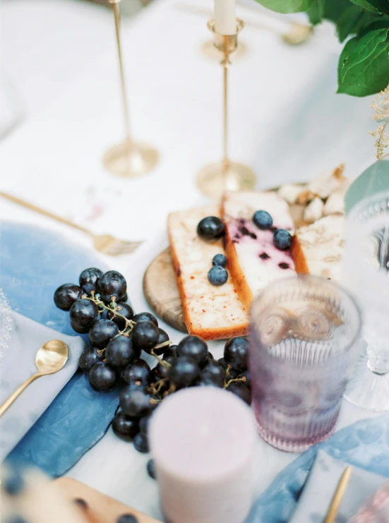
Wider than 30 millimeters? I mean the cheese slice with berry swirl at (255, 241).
Yes.
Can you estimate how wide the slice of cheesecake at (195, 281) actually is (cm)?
4.4 centimeters.
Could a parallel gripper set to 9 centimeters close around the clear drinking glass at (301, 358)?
Yes.
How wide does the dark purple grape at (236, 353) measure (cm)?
2.5 centimeters.
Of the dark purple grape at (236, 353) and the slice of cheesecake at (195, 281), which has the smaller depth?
The dark purple grape.
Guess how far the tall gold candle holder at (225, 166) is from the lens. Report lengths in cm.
93.7 centimeters.
